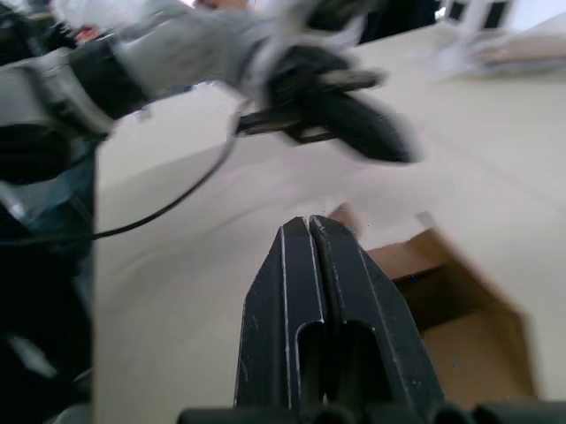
### Where along the depth axis is the spot at (240, 62), counting from the camera? Report lengths in cm.
24.6 centimeters.

### Which sits further from the lens, the spot at (350, 276) or the spot at (217, 240)?
The spot at (217, 240) is deeper.

### Tell me the distance from the viewpoint to the spot at (485, 75). Report lengths in cm.
Somewhere near 47.5 centimeters.

### Give me the difference in range between the spot at (488, 62) and the spot at (100, 76), the first being farther. Report lengths in cm.
Around 25.3 centimeters, I think.

### Checking: how far is the spot at (50, 159) from my camera right now? Report lengths in cm.
24.5 centimeters or so.

### Tell me how far it is between the spot at (217, 240) and the spot at (100, 76). Report lengths in cm.
15.4 centimeters

